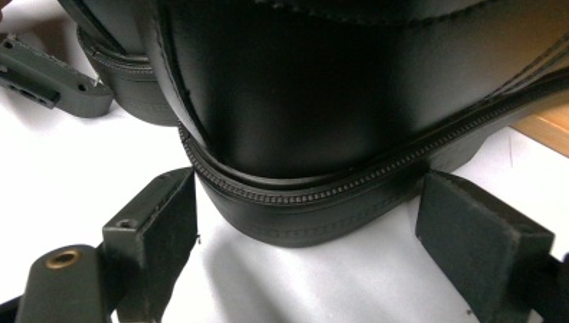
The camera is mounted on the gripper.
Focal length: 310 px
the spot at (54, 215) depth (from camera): 12.7 centimetres.
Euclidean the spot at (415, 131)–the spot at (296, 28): 4.2 centimetres.
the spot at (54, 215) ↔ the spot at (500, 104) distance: 16.4 centimetres.
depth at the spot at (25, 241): 12.2 centimetres.
